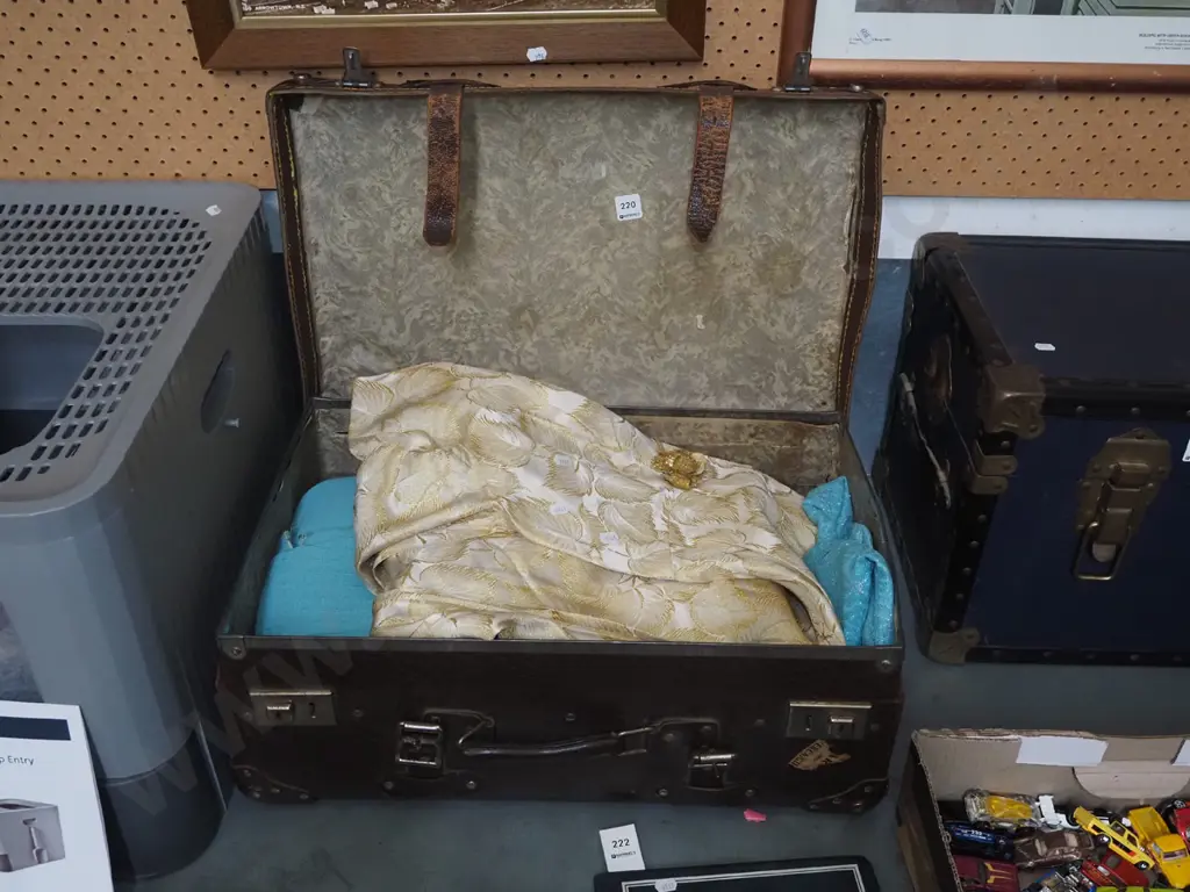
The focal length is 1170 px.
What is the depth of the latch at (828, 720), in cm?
100.0
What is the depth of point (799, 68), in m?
1.060
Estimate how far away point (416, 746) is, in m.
1.012
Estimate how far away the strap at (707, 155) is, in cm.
110.3
